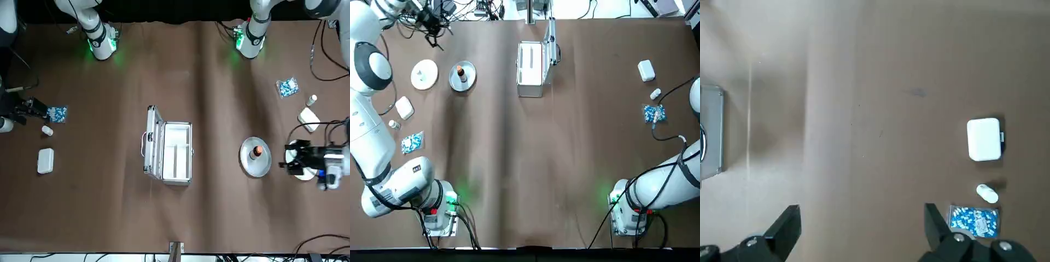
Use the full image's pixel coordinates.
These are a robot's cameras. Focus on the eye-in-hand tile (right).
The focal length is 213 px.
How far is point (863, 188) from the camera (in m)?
0.59
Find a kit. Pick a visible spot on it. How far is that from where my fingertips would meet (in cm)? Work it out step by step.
Where the fingertips would meet: pixel (863, 206), depth ≈ 15.6 cm
Kit: pixel (710, 131), depth ≈ 55.0 cm
Forward = object depth - fingertip depth = 55.0 - 15.6 = 39.4 cm
Right of the fingertips ≈ -42.5 cm
Down from the fingertips ≈ -5.5 cm
Total distance = √(forward² + right² + down²) = √(39.4² + (-42.5)² + (-5.5)²) = 58.2 cm
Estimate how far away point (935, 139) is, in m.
0.57
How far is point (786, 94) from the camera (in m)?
0.58
